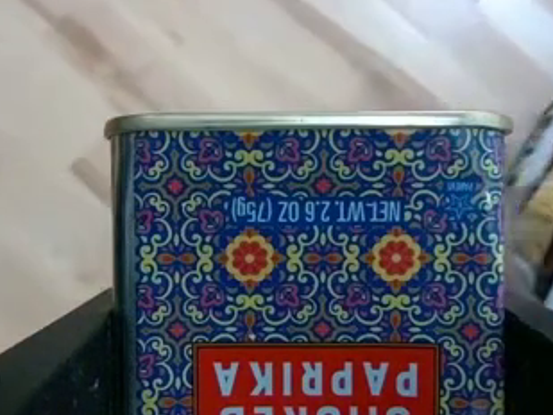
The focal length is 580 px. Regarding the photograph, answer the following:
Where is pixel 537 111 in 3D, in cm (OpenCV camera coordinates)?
(17.0, -6.2, 38.9)

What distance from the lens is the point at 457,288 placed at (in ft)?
0.296

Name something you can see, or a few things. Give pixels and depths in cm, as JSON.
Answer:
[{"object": "paprika tin", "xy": [308, 330], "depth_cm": 8.9}]

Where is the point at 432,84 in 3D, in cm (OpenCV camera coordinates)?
(9.8, -7.7, 37.3)

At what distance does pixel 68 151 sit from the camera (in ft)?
1.002

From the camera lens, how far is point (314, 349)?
0.089 metres

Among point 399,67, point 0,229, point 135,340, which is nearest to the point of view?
point 135,340

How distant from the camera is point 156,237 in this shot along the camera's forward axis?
89mm

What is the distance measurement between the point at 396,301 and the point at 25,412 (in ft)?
0.177

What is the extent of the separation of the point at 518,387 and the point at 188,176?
62mm

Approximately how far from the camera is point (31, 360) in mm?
74

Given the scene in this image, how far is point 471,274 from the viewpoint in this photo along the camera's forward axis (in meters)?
0.090

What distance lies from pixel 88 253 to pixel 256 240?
226 mm

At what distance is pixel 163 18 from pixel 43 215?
134 millimetres

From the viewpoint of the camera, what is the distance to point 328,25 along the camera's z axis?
366 millimetres

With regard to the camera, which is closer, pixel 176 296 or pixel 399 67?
pixel 176 296

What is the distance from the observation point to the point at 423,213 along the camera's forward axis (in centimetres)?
9.0
